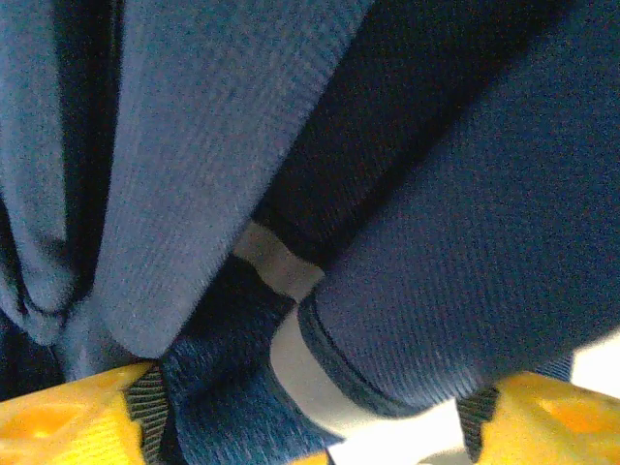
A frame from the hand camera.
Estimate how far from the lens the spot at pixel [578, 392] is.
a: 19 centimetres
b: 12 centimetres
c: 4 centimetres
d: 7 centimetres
d
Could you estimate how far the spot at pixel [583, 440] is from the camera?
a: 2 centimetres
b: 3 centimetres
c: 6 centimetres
c
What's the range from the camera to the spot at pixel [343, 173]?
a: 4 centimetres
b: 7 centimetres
b
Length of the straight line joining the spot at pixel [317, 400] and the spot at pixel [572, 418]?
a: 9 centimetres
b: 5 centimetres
b
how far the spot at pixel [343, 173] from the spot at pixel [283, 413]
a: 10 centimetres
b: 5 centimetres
b
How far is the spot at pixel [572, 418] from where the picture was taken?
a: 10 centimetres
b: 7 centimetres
b
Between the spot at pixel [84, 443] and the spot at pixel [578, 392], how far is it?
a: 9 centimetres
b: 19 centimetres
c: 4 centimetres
a
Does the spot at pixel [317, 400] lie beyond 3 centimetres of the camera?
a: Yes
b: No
a
